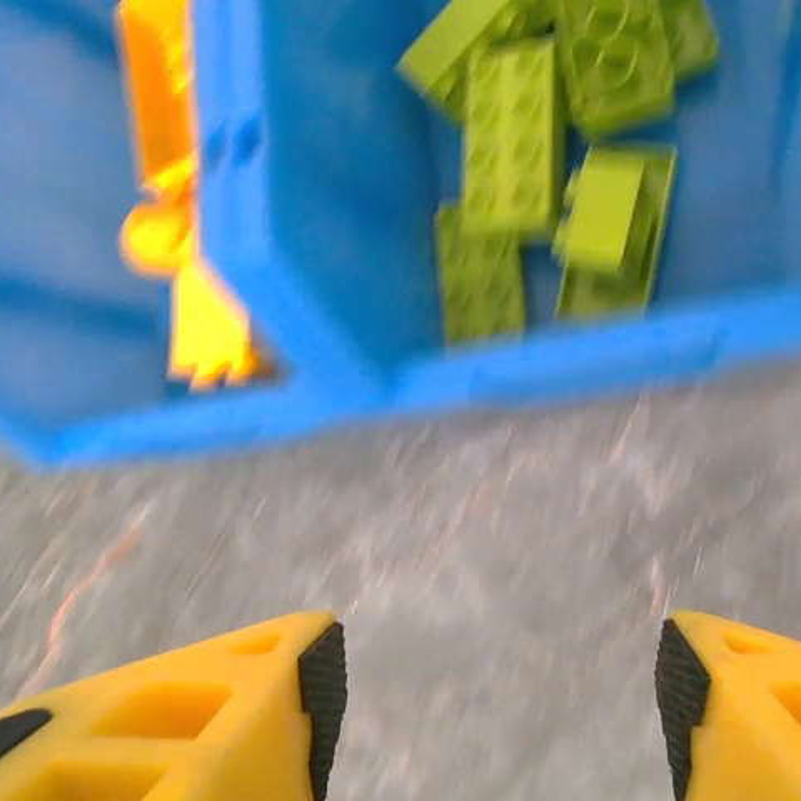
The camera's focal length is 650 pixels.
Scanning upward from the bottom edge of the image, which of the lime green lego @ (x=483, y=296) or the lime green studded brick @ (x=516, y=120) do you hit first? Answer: The lime green lego
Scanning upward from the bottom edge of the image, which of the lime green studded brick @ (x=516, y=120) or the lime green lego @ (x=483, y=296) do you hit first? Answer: The lime green lego
